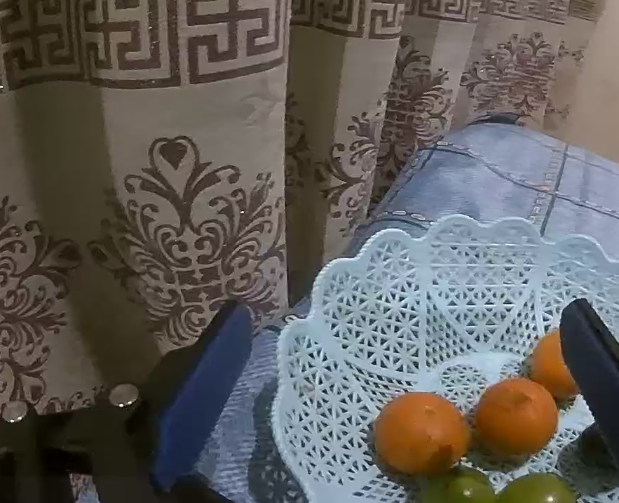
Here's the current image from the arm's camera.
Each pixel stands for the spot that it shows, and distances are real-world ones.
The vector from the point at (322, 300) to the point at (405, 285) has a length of 0.056 metres.
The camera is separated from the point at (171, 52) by 0.141 metres.
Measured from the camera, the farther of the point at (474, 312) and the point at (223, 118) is the point at (474, 312).
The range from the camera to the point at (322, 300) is 0.193 metres.
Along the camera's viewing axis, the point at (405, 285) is 0.226 metres out.
